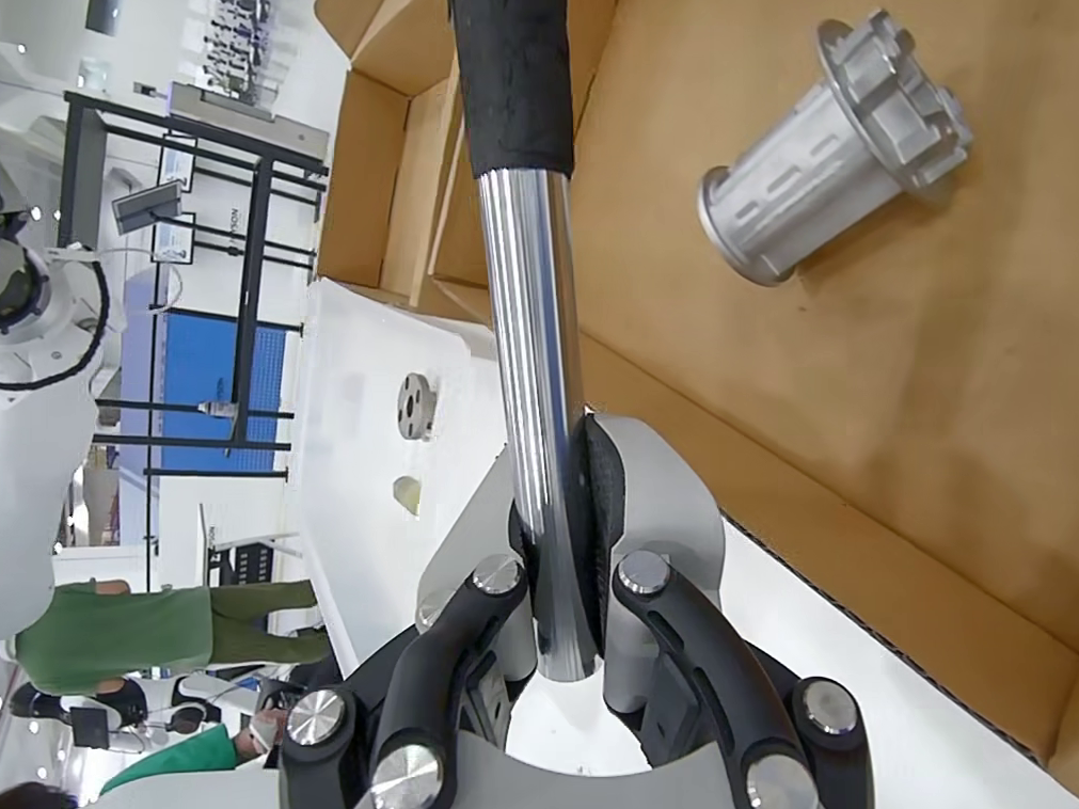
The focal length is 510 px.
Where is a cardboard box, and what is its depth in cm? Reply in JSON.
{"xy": [1032, 418], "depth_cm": 12.6}
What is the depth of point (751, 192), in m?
0.145
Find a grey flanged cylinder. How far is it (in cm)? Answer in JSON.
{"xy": [876, 133], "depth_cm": 11.3}
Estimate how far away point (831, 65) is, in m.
0.114
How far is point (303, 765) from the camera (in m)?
0.061
